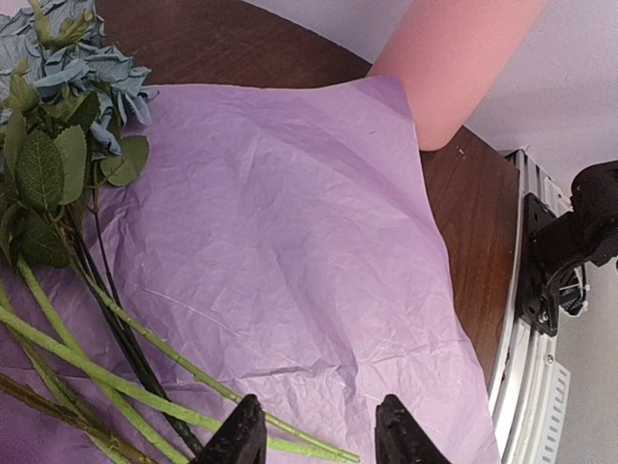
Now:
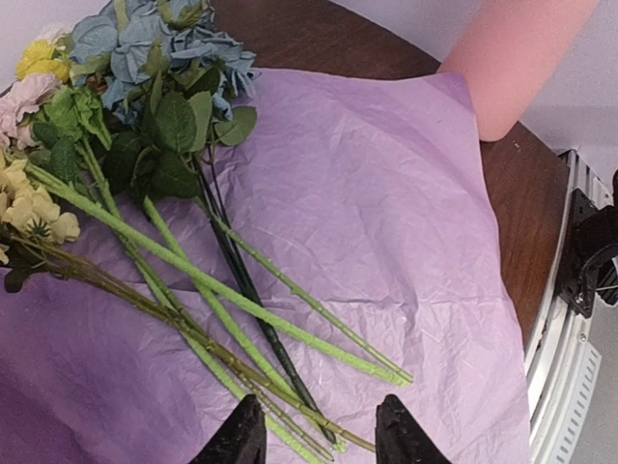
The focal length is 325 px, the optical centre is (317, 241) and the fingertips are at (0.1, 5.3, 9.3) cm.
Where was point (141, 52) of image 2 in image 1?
[3, 83]
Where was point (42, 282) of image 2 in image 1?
out of view
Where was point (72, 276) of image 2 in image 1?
out of view
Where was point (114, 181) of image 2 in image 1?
out of view
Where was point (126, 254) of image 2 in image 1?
[9, 335]
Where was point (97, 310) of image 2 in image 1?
out of view
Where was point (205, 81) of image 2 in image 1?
[84, 110]
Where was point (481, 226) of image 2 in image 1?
[428, 257]
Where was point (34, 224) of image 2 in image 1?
out of view
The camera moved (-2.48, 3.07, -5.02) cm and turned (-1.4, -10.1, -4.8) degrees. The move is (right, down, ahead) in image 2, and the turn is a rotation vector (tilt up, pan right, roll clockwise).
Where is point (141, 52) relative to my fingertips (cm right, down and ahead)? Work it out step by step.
In image 1: (3, 83)
Lens distortion: too large to triangulate
Depth ~ 19.8 cm
Right of the camera ~ -13.7 cm
Down from the camera ~ -14.6 cm
Offset = (right, down, depth) - fingertips = (-13.7, -14.6, 19.8) - (0.1, 5.3, 9.3) = (-13.8, -19.9, 10.5) cm
Is that point where the fingertips would close? no
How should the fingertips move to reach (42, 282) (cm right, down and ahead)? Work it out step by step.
In image 1: out of view, so can't triangulate
Depth ~ 20.1 cm
Right of the camera ~ -22.8 cm
Down from the camera ~ 3.4 cm
Offset = (right, down, depth) - fingertips = (-22.8, 3.4, 20.1) - (0.1, 5.3, 9.3) = (-22.9, -1.9, 10.8) cm
Is that point where the fingertips would close? no
